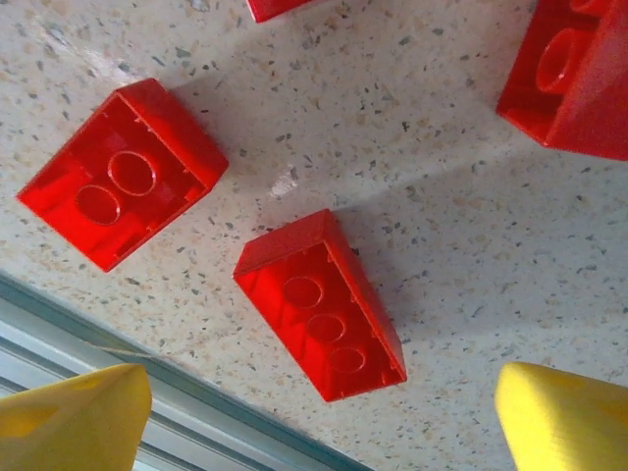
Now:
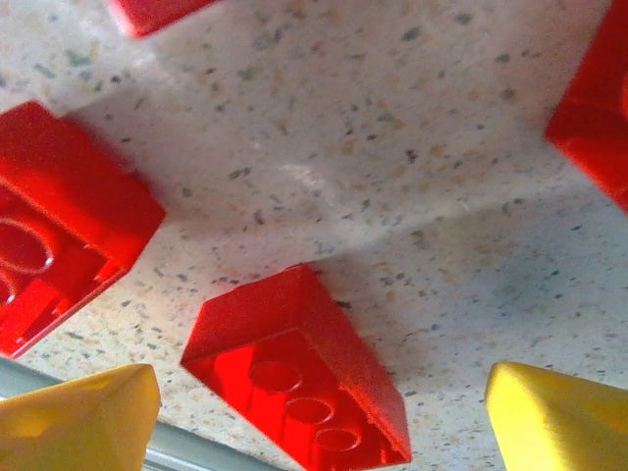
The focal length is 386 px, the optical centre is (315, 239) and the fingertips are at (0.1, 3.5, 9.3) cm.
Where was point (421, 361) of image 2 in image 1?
[414, 307]
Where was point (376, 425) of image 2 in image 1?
[379, 340]
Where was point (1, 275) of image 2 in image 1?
[114, 197]
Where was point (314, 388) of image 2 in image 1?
[331, 304]
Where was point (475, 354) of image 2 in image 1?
[457, 300]
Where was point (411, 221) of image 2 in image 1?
[405, 177]
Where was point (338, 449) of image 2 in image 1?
[346, 371]
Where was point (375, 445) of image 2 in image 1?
[377, 368]
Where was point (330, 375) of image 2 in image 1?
[345, 289]
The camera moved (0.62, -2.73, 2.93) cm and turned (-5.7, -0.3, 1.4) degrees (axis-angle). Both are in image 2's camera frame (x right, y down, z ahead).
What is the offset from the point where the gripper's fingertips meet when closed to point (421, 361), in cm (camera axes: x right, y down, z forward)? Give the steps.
In image 1: (414, 307)
Lens distortion: small
Corrected for the turn = (414, 307) rotated by (5.7, 0.3, -1.4) degrees = (416, 266)
Shift in y = 266 - 361 = -95 px
Pixels from centre = 266 - 239 = 27 px
Depth = (focal length * move down - pixels from centre * move ahead) / shift = (386 * (-2.73) - 27 * 2.93) / (-95) = (-1053.78 - 79.11) / (-95) = -1132.89 / (-95) = 11.9 cm
Right of the camera = (x - centre x) * depth / focal length = (421 - 315) * 11.9 / 386 = 3.3 cm
Down from the camera = (y - centre y) * depth / focal length = (361 - 239) * 11.9 / 386 = 3.8 cm
From the fingertips = (right, down, depth) - fingertips = (3.3, 3.8, 11.9) - (0.1, 3.5, 9.3) = (3.2, 0.3, 2.6) cm
Between the fingers? no
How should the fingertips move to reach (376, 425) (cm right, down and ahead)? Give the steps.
In image 1: (379, 340)
Lens distortion: small
Corrected for the turn = (379, 340) rotated by (5.7, 0.3, -1.4) degrees = (382, 298)
Shift in y = 298 - 425 = -127 px
Pixels from centre = 298 - 239 = 59 px
Depth = (focal length * move down - pixels from centre * move ahead) / shift = (386 * (-2.73) - 59 * 2.93) / (-127) = (-1053.78 - 172.87) / (-127) = -1226.65 / (-127) = 9.7 cm
Right of the camera = (x - centre x) * depth / focal length = (376 - 315) * 9.7 / 386 = 1.5 cm
Down from the camera = (y - centre y) * depth / focal length = (425 - 239) * 9.7 / 386 = 4.7 cm
From the fingertips = (right, down, depth) - fingertips = (1.5, 4.7, 9.7) - (0.1, 3.5, 9.3) = (1.4, 1.2, 0.4) cm
Between the fingers? maybe
